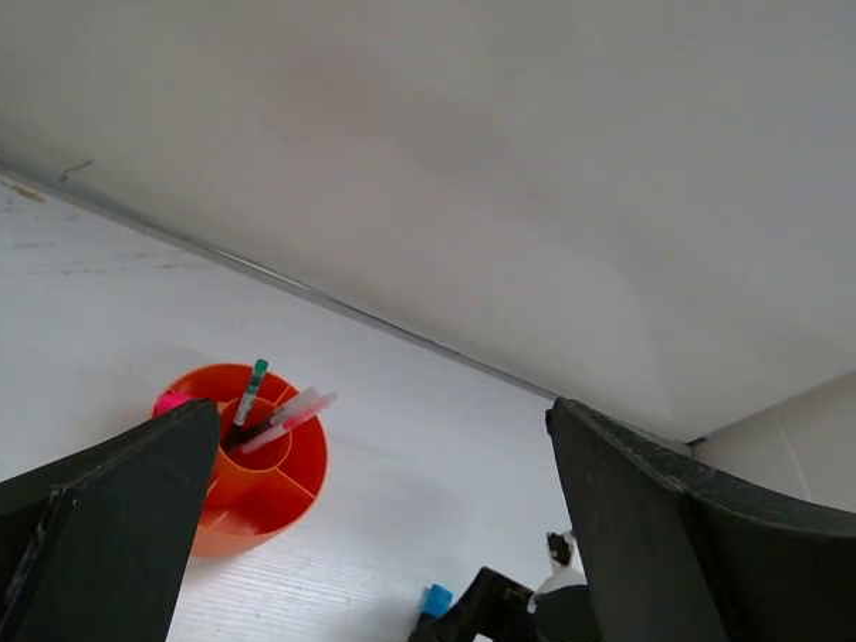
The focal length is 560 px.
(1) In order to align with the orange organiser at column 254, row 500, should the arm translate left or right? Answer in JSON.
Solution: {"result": "left"}
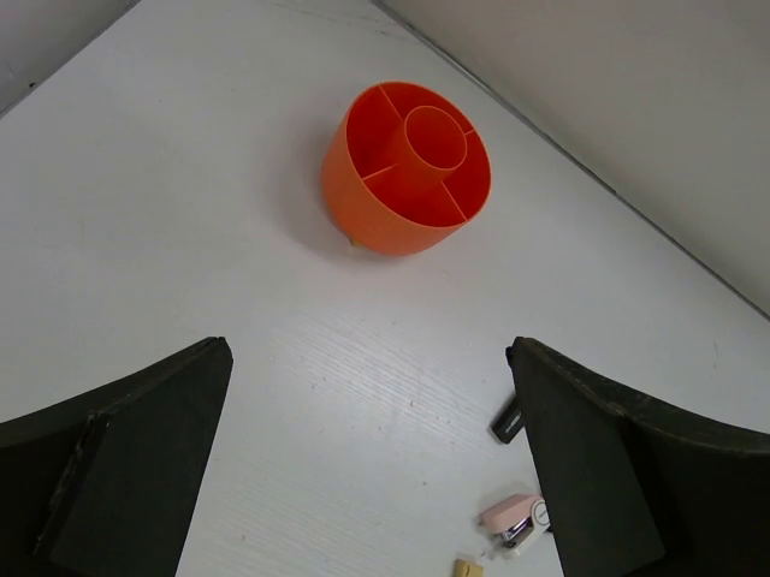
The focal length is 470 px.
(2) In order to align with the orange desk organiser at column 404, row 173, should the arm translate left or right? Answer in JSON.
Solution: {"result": "right"}
